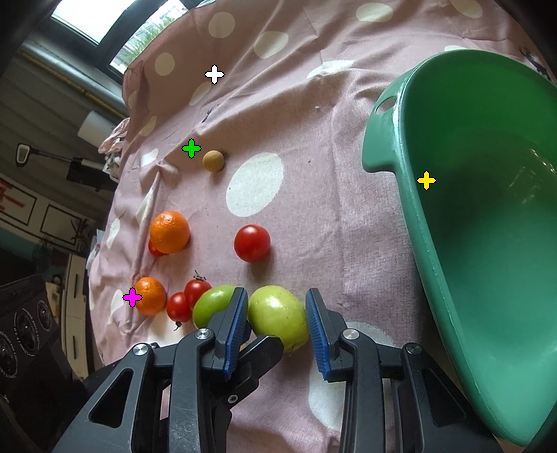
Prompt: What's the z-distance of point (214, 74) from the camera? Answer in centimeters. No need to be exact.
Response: The camera is 35 centimetres from point (214, 74).

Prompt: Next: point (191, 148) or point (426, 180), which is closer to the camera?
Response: Should be point (426, 180).

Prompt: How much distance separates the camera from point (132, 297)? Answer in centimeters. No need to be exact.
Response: It's roughly 21 centimetres from the lens.

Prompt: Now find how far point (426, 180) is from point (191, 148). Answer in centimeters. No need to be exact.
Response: Approximately 27 centimetres.

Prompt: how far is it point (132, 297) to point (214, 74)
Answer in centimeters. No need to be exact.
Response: Around 45 centimetres, point to point.

